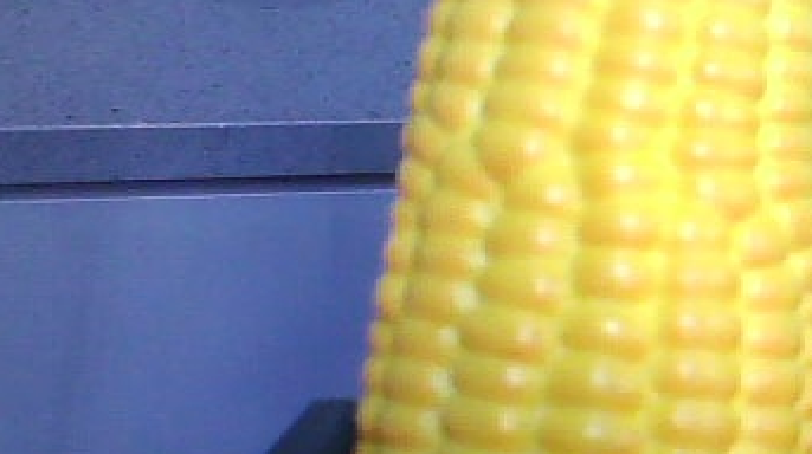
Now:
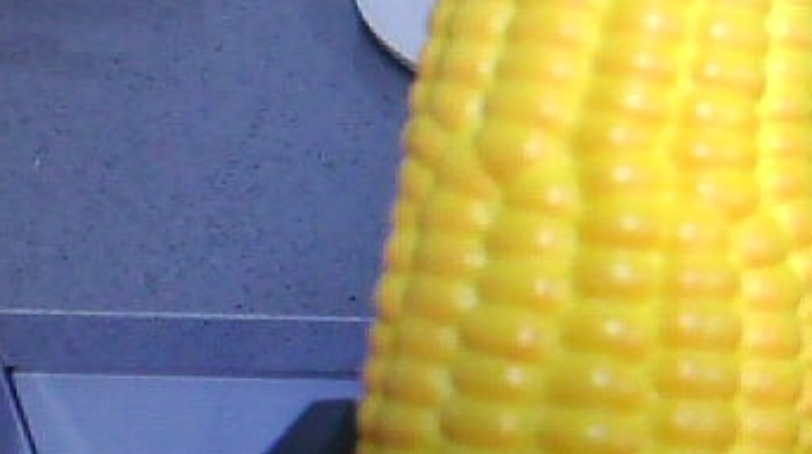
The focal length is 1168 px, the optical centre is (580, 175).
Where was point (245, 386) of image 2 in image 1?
[25, 200]
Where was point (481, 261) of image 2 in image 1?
moved
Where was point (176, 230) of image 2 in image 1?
out of view
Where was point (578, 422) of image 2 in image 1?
moved
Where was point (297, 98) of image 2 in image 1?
out of view
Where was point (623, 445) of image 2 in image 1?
moved
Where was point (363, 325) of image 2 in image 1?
[124, 127]
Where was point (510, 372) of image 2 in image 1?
moved
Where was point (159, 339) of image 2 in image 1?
out of view
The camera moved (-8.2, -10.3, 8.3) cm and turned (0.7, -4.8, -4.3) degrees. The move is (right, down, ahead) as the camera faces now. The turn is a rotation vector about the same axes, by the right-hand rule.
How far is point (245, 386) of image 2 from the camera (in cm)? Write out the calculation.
Same point in image 1: (25, 200)
Lens distortion: small
Without the rotation = (25, 200) rotated by (-0.7, 4.8, 4.3) degrees = (140, 177)
Parallax in y = 177 - 386 = -209 px
Pixels from centre = 177 - 175 = 2 px
Depth = (focal length * move down - pixels from centre * move ahead) / parallax = (1168 * (-10.3) - 2 * 8.3) / (-209) = (-12030.4 - 16.6) / (-209) = -12047 / (-209) = 57.6 cm
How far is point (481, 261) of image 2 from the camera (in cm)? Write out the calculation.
Same point in image 1: it moved, so can't triangulate
Estimated depth ~ 9.6 cm
